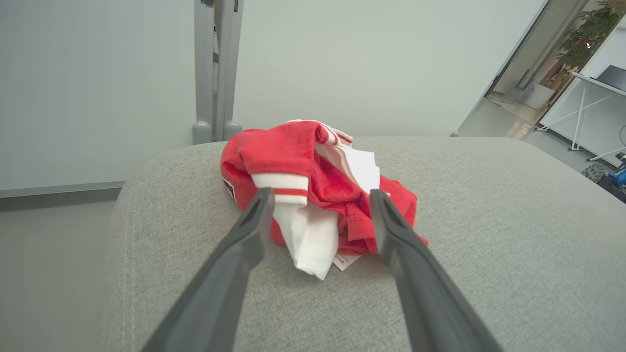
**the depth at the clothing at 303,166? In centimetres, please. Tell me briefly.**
It's 15.1 cm away.

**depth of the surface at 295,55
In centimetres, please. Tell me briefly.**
Maybe 53.8 cm.

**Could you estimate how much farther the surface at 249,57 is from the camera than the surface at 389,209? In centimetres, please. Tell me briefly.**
The surface at 249,57 is farther by 41.3 cm.

